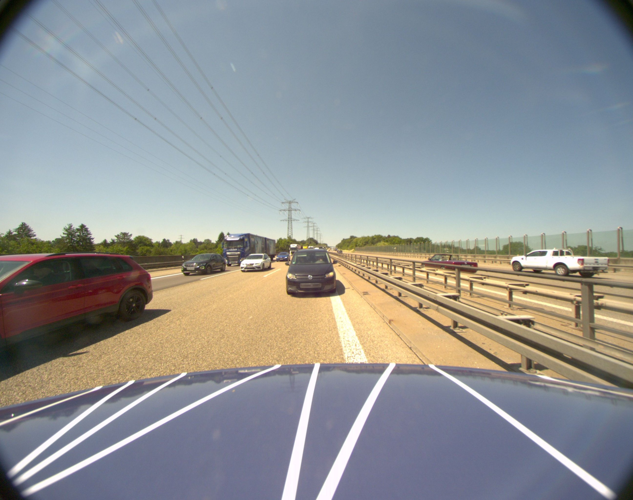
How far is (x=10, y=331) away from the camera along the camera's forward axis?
10.5ft

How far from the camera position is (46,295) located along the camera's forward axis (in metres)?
3.70

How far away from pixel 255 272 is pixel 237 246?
895 cm

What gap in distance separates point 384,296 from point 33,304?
7.65 metres

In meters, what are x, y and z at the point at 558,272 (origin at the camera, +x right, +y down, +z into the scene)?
(16.05, 1.30, 14.84)

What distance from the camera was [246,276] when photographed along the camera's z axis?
1535 cm

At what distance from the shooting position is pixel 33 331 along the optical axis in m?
3.43

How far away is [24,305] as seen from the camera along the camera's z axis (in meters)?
3.37

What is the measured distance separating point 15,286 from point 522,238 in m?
37.1

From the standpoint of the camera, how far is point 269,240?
3795 cm

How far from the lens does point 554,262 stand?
591 inches

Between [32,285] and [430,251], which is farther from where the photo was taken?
[430,251]

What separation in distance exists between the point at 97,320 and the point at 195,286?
7272 millimetres

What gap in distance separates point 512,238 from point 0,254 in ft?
429

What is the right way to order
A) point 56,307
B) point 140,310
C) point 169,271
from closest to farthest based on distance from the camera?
point 56,307, point 140,310, point 169,271

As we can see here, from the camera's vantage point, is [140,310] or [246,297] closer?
[140,310]

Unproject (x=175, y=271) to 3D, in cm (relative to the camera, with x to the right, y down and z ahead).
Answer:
(-1389, 180, 2164)

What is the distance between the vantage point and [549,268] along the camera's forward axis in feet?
50.6

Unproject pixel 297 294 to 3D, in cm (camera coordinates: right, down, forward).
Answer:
(-67, 137, 720)

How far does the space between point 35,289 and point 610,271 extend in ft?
73.9

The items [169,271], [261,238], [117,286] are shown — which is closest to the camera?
[117,286]

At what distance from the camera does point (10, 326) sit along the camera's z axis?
3.18 meters

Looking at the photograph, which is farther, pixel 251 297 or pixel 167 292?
pixel 167 292
